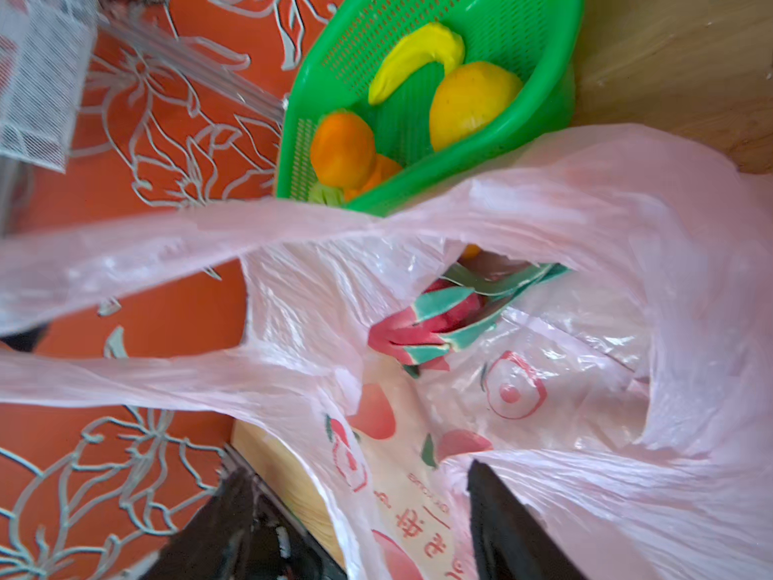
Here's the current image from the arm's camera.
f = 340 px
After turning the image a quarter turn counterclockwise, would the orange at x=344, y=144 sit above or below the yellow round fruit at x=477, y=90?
below
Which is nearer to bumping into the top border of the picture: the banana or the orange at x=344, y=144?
the banana
